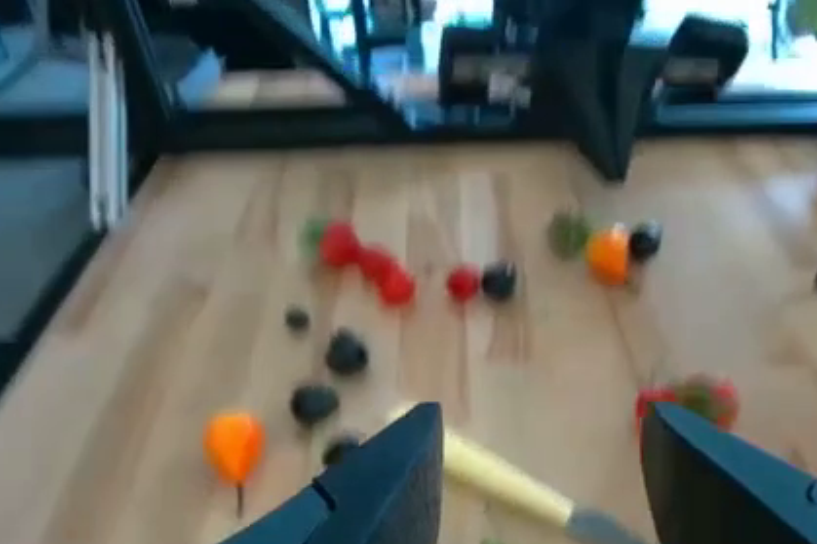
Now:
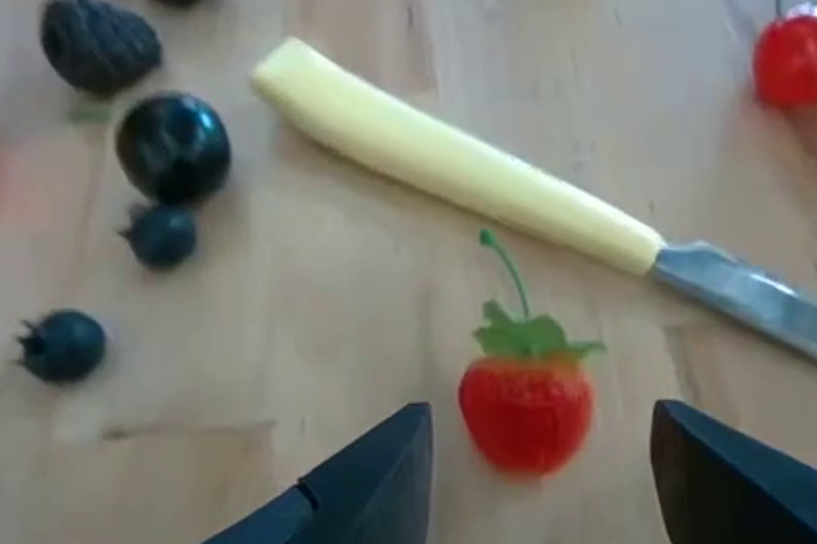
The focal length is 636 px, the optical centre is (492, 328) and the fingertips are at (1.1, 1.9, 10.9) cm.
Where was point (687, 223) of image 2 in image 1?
[590, 500]
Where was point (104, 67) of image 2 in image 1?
[315, 416]
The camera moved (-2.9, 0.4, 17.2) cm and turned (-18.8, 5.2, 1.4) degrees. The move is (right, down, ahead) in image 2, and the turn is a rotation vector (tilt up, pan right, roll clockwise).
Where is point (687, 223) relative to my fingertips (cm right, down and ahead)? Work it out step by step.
Same point in image 1: (590, 500)
Lens distortion: small
Corrected for the turn = (590, 500) rotated by (18.8, -5.2, -1.4) degrees = (530, 285)
Disparity in x = 530 − 687 = -157 px
Pixels from centre = 530 − 492 = 38 px
Depth = (focal length × move right − pixels from centre × move ahead) / disparity = (636 × (-2.9) − 38 × 17.2) / (-157) = (-1844.4 − 653.6) / (-157) = -2498 / (-157) = 15.9 cm
Right of the camera = (x − centre x) × depth / focal length = (687 − 492) × 15.9 / 636 = 4.9 cm
Down from the camera = (y − centre y) × depth / focal length = (223 − 328) × 15.9 / 636 = -2.6 cm
From the fingertips = (right, down, depth) − fingertips = (4.9, -2.6, 15.9) − (1.1, 1.9, 10.9) = (3.8, -4.5, 5.0) cm
Would closing now pinch that exact spot? no
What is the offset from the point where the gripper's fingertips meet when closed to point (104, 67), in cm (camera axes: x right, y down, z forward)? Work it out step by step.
Same point in image 1: (315, 416)
Lens distortion: small
Corrected for the turn = (315, 416) rotated by (18.8, -5.2, -1.4) degrees = (249, 210)
Disparity in x = 249 − 104 = 145 px
Pixels from centre = 249 − 492 = -243 px
Depth = (focal length × move right − pixels from centre × move ahead) / disparity = (636 × (-2.9) − (-243) × 17.2) / 145 = (-1844.4 − (-4179.6)) / 145 = 2335.2 / 145 = 16.1 cm
Right of the camera ≈ -10.0 cm
Down from the camera ≈ -6.7 cm
From the fingertips = (right, down, depth) − fingertips = (-10.0, -6.7, 16.1) − (1.1, 1.9, 10.9) = (-11.1, -8.6, 5.2) cm
Would closing now pinch that exact spot? no
